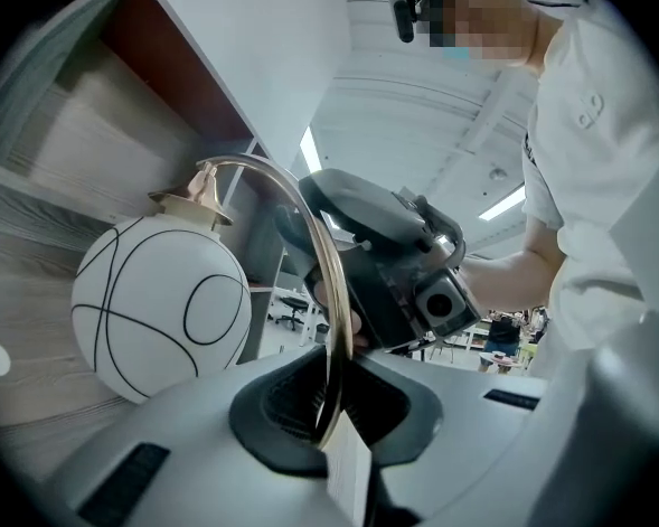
**i need the depth for pixel [294, 139]**
about 589 millimetres

**Can you tell how far pixel [280, 158] is from the camera?**
about 539 millimetres

**Depth difference? pixel [253, 337] vs. pixel [355, 189].**
about 370 millimetres

**Not the pixel distance, the real one: how far is pixel [253, 337] from pixel [355, 189]?**
about 505 millimetres

**From the camera's point of view, which is nearer: pixel [286, 142] or pixel [254, 144]?**
pixel [254, 144]

**what's the real distance pixel [294, 139] to pixel [286, 142]**
about 69 millimetres

